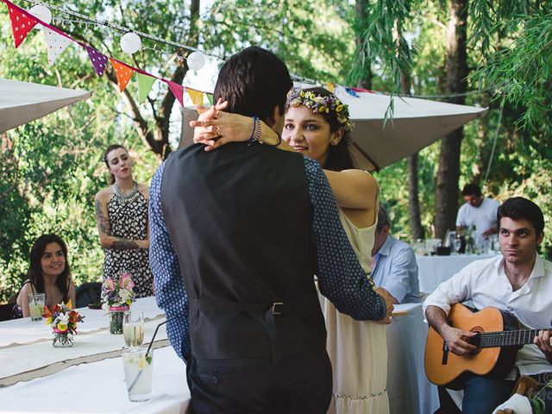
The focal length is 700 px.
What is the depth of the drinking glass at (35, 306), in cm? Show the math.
Endpoints: (35, 292), (35, 321)
Real span ~ 14.2 cm
Apparent span = 321 - 292 = 29 px
Depth = focal length * real span / apparent span = 700 * 14.2 / 29 = 342.8 cm
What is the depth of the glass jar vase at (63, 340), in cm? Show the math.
Endpoints: (52, 340), (74, 340)
Real span ~ 8.5 cm
Apparent span = 74 - 52 = 22 px
Depth = focal length * real span / apparent span = 700 * 8.5 / 22 = 270.5 cm
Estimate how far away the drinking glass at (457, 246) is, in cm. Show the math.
Endpoints: (458, 237), (456, 253)
Real span ~ 17.9 cm
Apparent span = sqrt((458 - 456)**2 + (253 - 237)**2) = 16 px
Depth = focal length * real span / apparent span = 700 * 17.9 / 16 = 783.1 cm
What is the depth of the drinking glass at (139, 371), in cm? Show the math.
Endpoints: (136, 347), (136, 402)
Real span ~ 14.0 cm
Apparent span = 402 - 347 = 55 px
Depth = focal length * real span / apparent span = 700 * 14.0 / 55 = 178.2 cm
